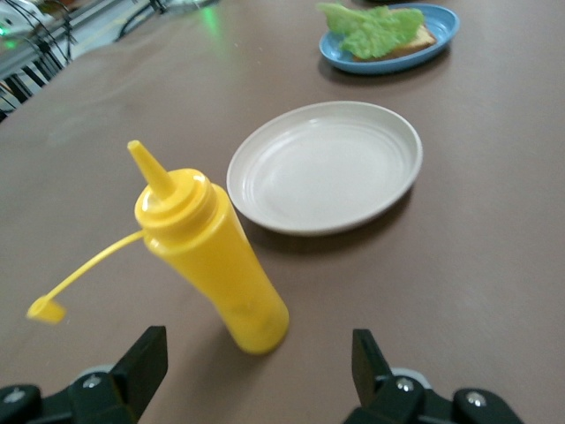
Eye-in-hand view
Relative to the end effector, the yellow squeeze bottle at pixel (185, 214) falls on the left.
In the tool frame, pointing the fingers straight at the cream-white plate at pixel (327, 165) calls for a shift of 5.9 centimetres to the right and 8.7 centimetres up.
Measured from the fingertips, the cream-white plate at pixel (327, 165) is 24.2 centimetres away.
